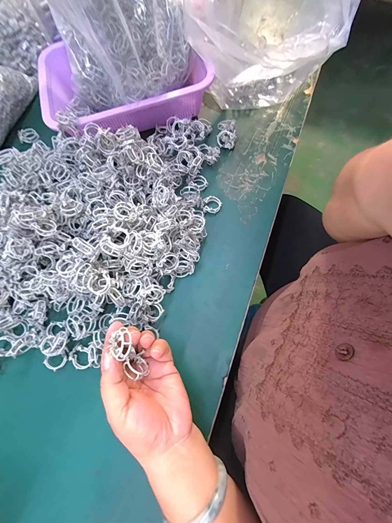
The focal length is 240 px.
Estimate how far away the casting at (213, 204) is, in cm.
36.9
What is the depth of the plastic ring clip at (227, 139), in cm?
39.8
